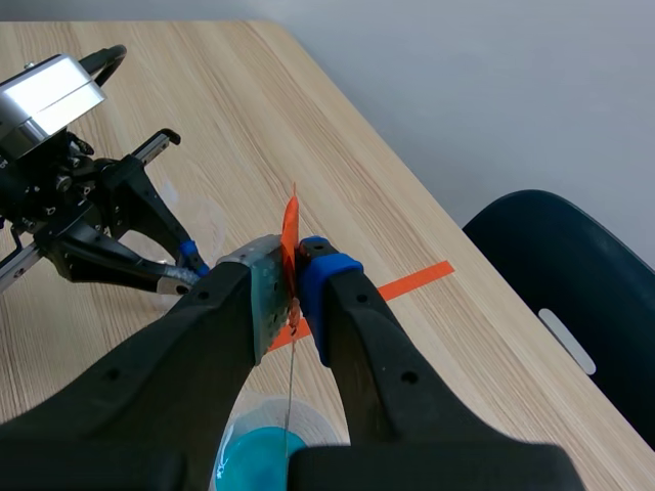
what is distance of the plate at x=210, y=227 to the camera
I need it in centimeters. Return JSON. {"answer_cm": 48.6}
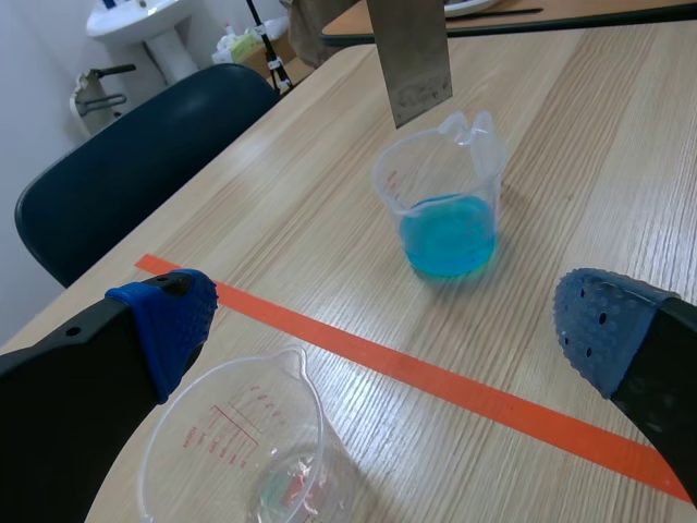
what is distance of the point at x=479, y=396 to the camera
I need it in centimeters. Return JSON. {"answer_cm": 26.6}
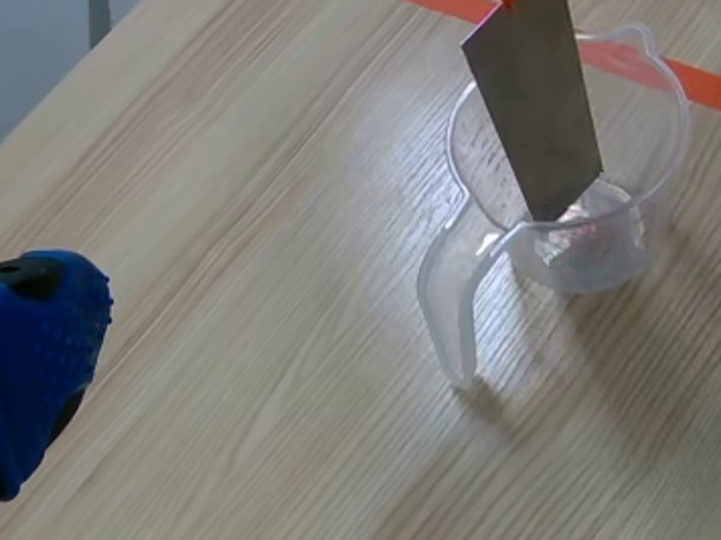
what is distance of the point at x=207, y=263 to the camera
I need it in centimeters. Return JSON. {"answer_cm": 44.8}
